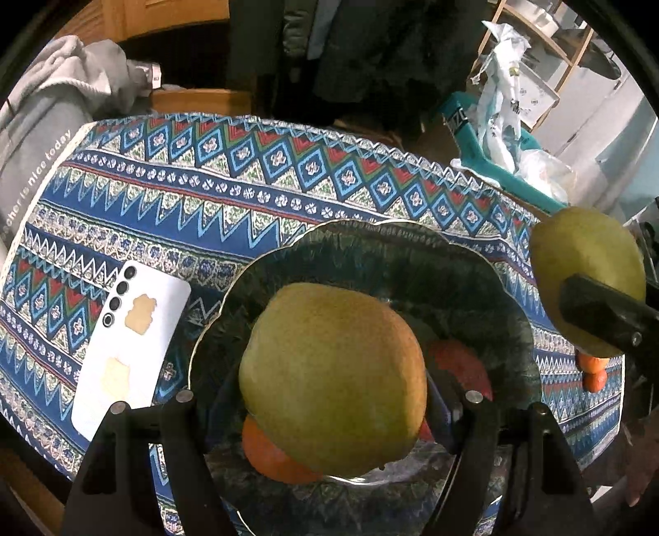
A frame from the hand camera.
Note to self: check how much farther the patterned cloth at <206, 186> is from the camera than the big yellow-green mango at <333, 379>. Measure in mm. No need to be exact. Return JSON.
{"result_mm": 136}
What's the camera's distance to the spot at pixel <353, 325>? Measure in mm. No need to be exact. Return JSON.
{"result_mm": 78}
What depth would a depth sensor at the camera report for the spot at pixel <449, 236>? Measure in mm. No need to be exact. Return JSON.
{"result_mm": 233}
